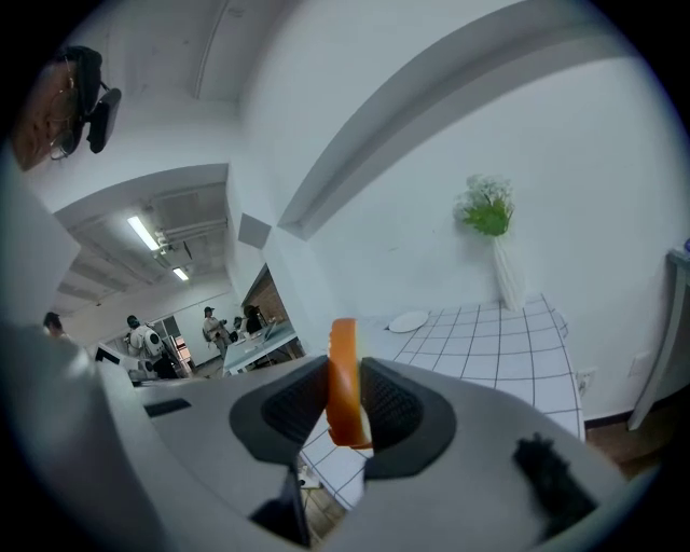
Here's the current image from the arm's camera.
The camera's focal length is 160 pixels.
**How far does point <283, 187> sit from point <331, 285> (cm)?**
64.3

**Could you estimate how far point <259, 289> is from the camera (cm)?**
261.6

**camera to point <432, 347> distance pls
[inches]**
15.2

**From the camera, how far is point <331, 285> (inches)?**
40.4

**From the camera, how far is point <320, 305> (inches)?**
40.7

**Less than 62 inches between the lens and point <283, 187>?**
yes

